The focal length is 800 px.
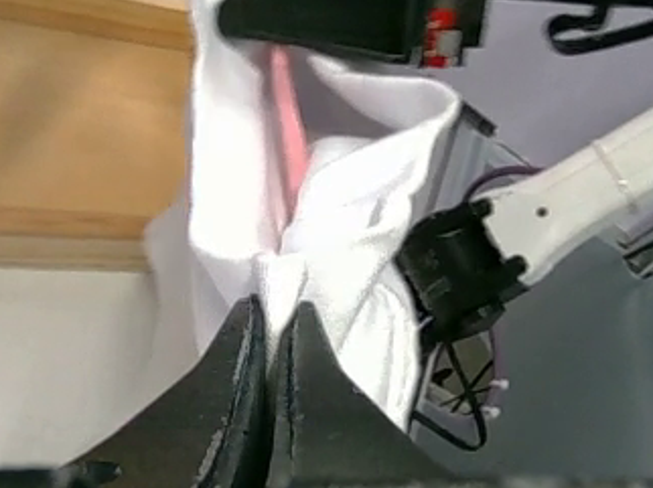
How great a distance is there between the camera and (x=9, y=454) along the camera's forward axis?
473 millimetres

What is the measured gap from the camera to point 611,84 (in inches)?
30.96

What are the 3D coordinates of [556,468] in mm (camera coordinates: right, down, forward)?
(192, 188, 674)

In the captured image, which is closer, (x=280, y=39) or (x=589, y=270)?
(x=280, y=39)

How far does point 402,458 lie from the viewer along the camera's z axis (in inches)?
3.07

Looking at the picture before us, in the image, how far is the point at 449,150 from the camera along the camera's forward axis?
818 millimetres

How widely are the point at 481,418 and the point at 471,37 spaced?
441 mm

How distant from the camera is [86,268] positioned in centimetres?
55.6

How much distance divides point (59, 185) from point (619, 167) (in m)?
0.385

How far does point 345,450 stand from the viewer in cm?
8.1

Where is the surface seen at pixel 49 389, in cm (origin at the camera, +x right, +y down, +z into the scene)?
(-17.6, 9.3, 50.3)

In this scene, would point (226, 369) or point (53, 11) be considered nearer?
point (226, 369)

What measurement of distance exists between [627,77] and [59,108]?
1.738 feet

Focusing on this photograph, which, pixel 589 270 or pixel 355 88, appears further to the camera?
pixel 589 270

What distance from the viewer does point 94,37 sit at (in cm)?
65.8

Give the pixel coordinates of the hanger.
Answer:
(284, 128)

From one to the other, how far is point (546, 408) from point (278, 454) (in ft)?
2.182

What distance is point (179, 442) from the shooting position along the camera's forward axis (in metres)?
0.083
